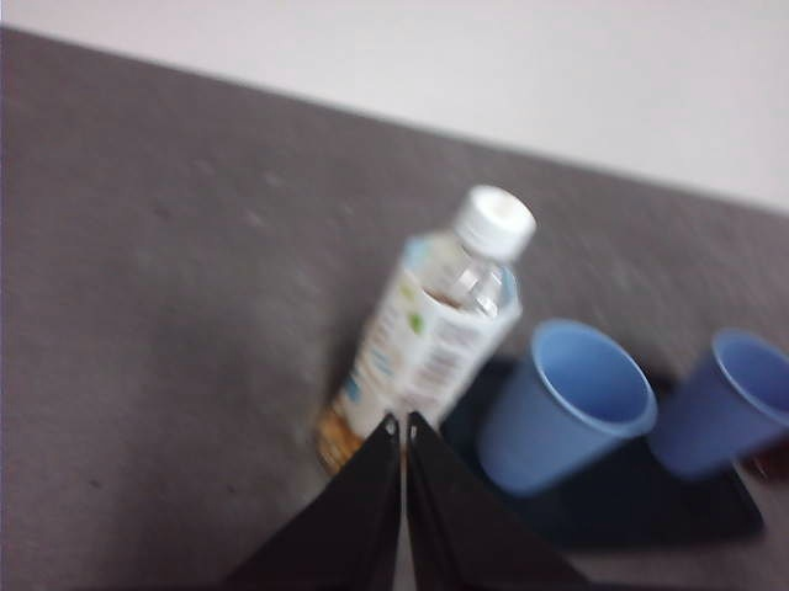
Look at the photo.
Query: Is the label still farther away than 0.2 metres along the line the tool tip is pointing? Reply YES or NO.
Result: NO.
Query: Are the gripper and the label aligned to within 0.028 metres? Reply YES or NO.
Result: NO.
